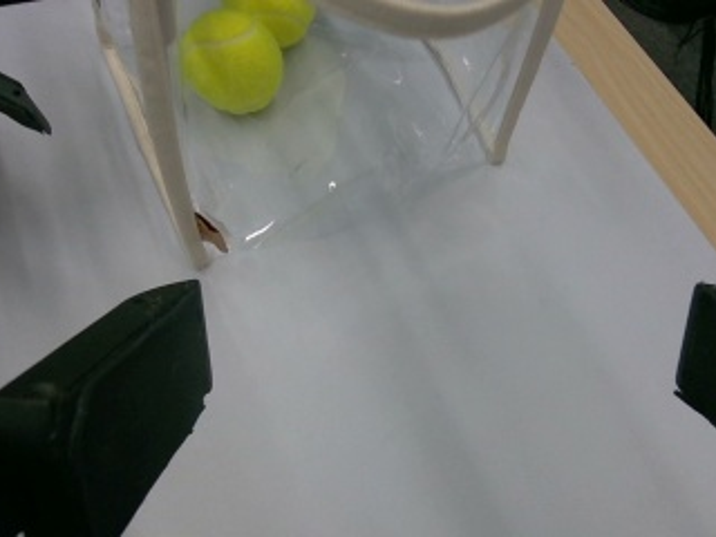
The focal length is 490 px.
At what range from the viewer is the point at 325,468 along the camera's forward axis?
0.898ft

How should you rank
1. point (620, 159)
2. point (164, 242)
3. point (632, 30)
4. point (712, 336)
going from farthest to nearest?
point (632, 30)
point (620, 159)
point (164, 242)
point (712, 336)

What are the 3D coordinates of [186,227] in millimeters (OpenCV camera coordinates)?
(-92, -22, 272)

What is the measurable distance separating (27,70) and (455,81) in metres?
0.323

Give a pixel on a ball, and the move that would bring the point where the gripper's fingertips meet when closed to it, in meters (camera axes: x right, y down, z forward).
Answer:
(231, 61), offset (-0.099, -0.139, 0.207)

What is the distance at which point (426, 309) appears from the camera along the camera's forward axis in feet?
1.022

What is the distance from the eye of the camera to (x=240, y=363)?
0.297 meters

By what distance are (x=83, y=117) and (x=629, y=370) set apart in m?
0.415

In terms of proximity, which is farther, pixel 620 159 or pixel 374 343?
pixel 620 159

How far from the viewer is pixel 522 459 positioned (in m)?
0.275

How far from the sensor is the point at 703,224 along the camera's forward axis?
35.9 centimetres

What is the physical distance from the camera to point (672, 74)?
1.258m

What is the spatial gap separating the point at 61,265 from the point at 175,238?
6.9 centimetres

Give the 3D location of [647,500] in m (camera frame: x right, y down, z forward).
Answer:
(0.168, 0.135, 0.267)

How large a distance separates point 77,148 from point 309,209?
16.8 centimetres

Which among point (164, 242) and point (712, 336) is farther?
point (164, 242)

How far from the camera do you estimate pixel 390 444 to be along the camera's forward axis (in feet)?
0.915

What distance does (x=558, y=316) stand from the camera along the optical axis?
1.018 feet

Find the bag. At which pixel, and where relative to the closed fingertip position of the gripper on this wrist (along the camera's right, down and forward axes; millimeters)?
[354, 144], offset (-21, -98, 251)
